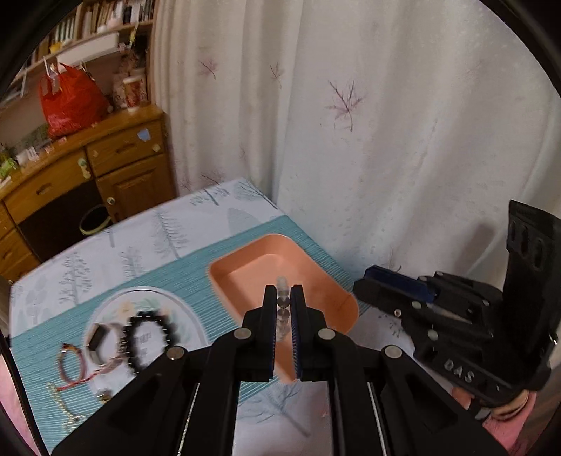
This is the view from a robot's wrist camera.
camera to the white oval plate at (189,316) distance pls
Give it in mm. 254
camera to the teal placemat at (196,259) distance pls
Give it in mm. 317
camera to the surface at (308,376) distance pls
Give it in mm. 65
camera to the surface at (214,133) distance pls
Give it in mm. 531
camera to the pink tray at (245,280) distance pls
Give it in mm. 302
